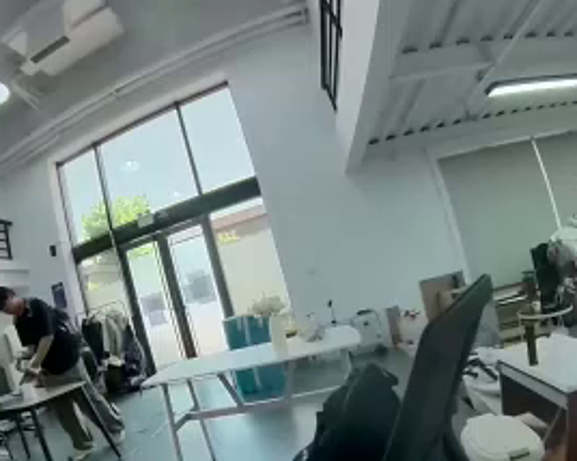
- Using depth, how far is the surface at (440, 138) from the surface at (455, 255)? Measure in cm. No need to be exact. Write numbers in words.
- One hundred fifty-seven centimetres
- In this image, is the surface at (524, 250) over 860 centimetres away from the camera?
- No
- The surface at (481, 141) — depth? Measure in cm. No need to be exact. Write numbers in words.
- Four hundred forty-six centimetres
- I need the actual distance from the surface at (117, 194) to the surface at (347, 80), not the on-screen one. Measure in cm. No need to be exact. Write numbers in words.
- Four hundred fourteen centimetres
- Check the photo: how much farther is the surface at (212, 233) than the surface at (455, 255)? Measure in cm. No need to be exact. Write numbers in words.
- Seventy-six centimetres
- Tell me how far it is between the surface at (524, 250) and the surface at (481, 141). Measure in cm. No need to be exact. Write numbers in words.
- One hundred fifty-eight centimetres
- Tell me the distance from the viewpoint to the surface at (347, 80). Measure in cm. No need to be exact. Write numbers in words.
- Two hundred ninety-six centimetres
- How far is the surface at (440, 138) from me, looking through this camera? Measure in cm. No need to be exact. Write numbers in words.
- Four hundred forty-eight centimetres
